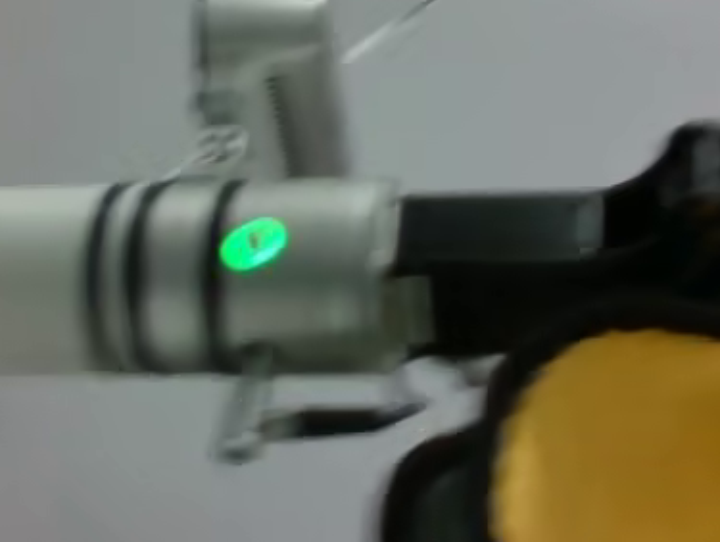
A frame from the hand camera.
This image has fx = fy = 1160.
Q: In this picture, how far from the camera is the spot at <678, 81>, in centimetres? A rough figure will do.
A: approx. 80 centimetres
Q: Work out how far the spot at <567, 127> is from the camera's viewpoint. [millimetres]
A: approx. 763 millimetres
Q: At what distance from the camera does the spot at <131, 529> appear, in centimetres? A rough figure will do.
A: approx. 65 centimetres
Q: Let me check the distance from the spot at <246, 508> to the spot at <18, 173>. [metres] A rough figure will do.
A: approx. 0.24 metres
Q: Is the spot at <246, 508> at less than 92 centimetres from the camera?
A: yes
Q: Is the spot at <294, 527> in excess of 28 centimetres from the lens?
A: yes
